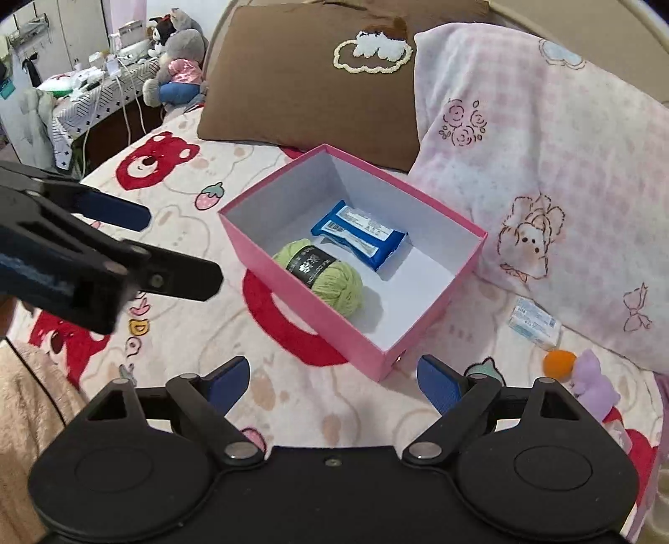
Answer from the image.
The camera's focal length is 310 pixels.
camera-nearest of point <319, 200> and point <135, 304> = point <135, 304>
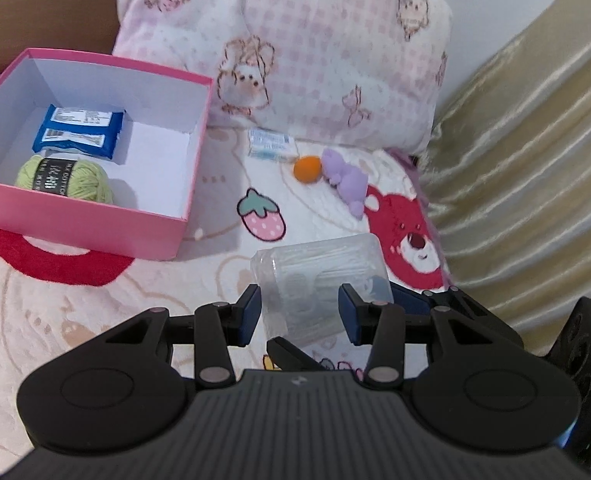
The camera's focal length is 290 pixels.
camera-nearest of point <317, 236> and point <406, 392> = point <406, 392>
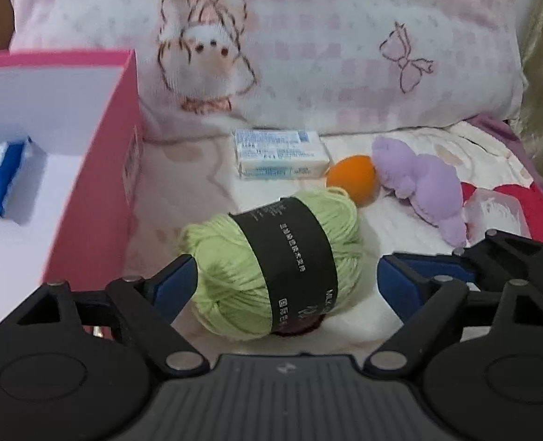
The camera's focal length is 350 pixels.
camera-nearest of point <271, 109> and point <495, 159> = point <271, 109>
